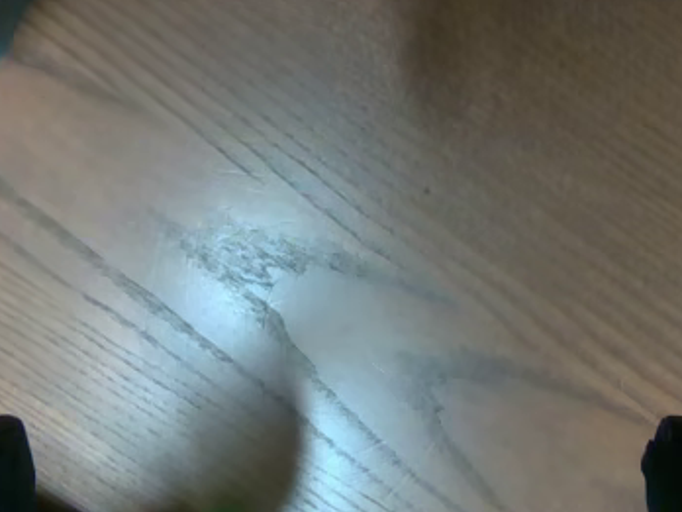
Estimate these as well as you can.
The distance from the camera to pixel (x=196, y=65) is 24.8 cm.
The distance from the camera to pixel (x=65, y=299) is 28.2 cm.
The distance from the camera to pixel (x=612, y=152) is 24.2 cm.
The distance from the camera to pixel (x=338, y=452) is 28.8 cm.
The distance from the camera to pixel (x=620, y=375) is 26.5 cm.
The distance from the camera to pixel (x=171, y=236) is 26.9 cm.
